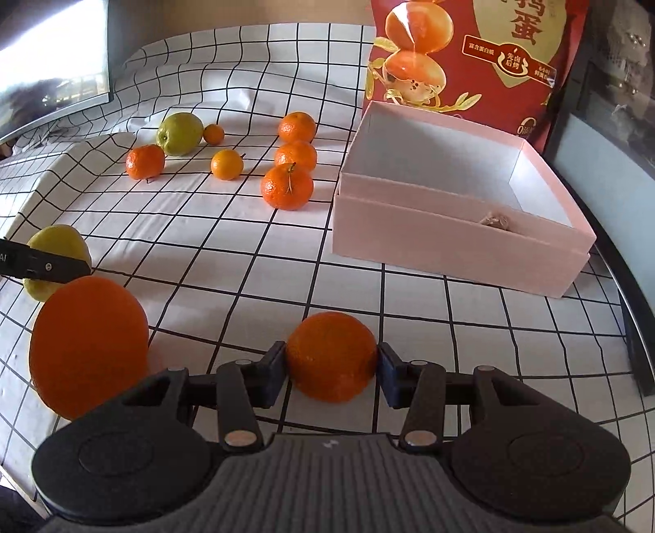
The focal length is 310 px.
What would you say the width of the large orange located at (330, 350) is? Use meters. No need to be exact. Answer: Around 0.04 meters across.
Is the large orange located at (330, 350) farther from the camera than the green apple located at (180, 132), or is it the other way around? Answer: That's the green apple.
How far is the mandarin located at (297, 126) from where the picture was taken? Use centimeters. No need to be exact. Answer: Its depth is about 33 centimeters.
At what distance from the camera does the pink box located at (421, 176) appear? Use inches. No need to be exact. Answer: Around 12 inches.
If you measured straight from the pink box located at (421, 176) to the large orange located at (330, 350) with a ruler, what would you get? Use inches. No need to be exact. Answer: Estimated: 10 inches.
